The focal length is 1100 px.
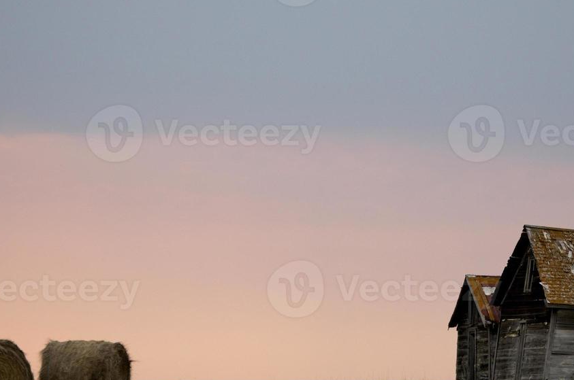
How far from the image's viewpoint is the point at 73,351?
36.2m

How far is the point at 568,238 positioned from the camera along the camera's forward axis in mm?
39739

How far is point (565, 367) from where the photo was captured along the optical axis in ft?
121

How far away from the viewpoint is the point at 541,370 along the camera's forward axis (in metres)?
37.1

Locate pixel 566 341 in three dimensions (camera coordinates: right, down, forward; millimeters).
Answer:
(9520, 5170, 37009)

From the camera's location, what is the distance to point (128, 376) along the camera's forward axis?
37.1 meters

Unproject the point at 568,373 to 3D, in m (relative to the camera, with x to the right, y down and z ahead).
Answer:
(9.53, 6.22, 36.79)

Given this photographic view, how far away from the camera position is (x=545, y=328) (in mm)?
37468

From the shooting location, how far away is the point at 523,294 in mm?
39396

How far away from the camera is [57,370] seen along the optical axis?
3593cm

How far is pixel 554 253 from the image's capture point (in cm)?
3864
